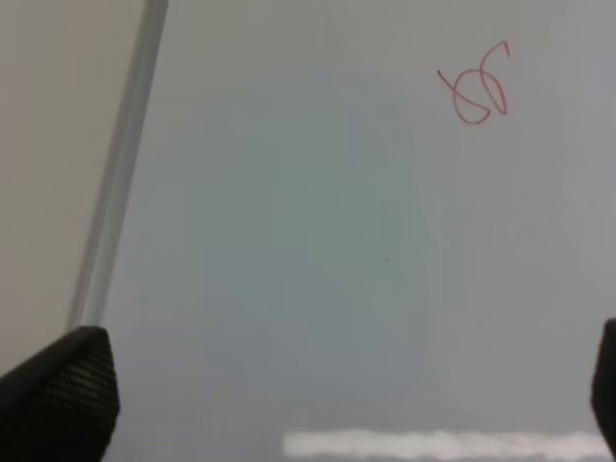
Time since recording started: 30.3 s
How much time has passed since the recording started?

30.3 s

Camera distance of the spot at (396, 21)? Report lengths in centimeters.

Estimated at 49.2 cm.

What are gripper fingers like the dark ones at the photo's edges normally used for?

Grasping and holding objects

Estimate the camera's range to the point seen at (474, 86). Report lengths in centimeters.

46.0 cm.

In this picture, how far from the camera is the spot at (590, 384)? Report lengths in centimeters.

The spot at (590, 384) sits about 35.3 cm away.

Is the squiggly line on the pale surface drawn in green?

No, the squiggly line is red.

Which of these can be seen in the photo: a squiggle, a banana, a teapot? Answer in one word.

Squiggle

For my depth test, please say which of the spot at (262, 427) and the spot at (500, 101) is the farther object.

The spot at (500, 101) is the more distant one.

